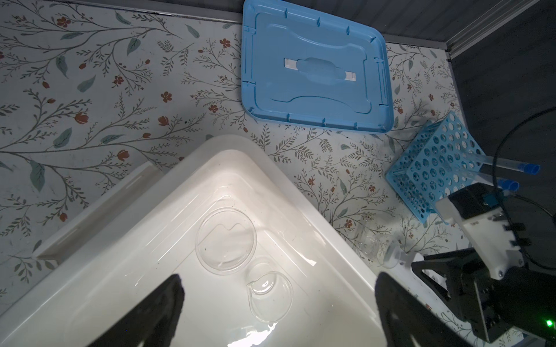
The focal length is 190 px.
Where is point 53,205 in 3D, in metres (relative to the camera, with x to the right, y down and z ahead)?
(-0.300, 0.040, 0.260)

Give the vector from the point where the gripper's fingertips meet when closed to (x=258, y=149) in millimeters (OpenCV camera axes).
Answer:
(-17, -70, 76)

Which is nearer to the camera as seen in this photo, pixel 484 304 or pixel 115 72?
pixel 484 304

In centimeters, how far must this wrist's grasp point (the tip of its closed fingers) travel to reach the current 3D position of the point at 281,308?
27.3

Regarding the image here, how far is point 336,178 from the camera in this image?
15.23 inches

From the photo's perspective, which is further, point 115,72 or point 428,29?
point 428,29

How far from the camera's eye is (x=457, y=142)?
0.416m

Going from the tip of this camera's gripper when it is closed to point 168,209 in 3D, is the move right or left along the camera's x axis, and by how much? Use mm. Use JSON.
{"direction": "left", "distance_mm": 92}

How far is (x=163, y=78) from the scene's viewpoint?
32.5 cm

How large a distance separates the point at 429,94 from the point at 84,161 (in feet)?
2.364

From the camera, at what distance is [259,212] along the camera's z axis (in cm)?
33.1

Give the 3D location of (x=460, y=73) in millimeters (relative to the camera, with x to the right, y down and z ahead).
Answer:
(552, -285, 589)

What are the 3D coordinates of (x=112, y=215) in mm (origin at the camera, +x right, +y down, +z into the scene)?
(-131, 31, 154)

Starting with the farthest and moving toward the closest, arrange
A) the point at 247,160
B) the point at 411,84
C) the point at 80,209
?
the point at 411,84 → the point at 80,209 → the point at 247,160

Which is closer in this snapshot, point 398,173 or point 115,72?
point 115,72

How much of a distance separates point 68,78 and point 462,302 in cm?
59.1

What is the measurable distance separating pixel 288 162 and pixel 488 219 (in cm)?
26.9

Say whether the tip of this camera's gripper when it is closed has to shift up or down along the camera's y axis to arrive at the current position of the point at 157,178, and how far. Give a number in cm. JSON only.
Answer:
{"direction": "up", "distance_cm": 4.7}

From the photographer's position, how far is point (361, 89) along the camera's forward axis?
43.3 cm

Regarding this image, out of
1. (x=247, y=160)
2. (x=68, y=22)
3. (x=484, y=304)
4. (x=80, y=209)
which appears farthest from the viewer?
(x=68, y=22)

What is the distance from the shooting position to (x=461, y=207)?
23.4 centimetres

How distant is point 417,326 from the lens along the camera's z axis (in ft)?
0.218

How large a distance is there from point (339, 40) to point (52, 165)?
550 mm

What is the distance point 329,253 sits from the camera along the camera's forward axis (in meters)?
0.177

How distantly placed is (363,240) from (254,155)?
313 mm

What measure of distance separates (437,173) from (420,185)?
51 mm

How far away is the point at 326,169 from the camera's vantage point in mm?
384
